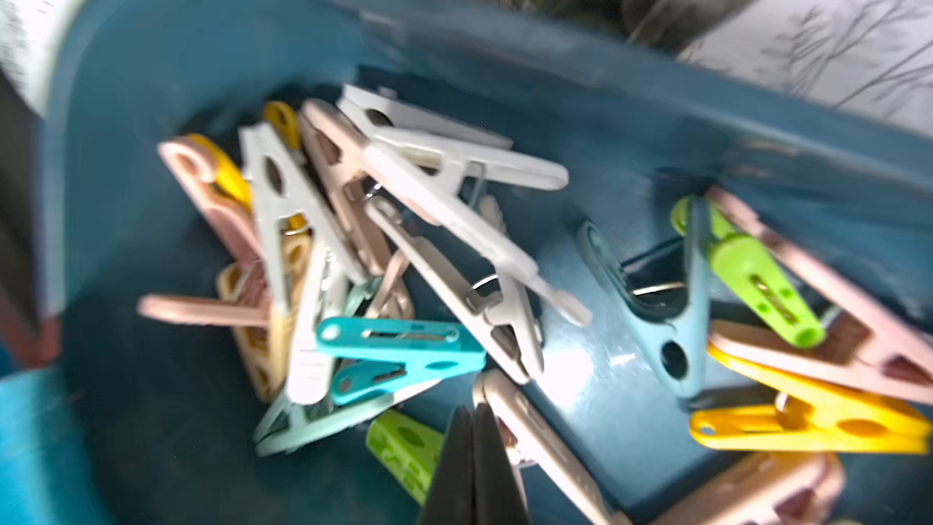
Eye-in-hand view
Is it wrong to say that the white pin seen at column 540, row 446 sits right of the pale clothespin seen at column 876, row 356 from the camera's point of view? yes
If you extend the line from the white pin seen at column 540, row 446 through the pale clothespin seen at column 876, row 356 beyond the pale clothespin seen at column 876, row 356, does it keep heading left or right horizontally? right
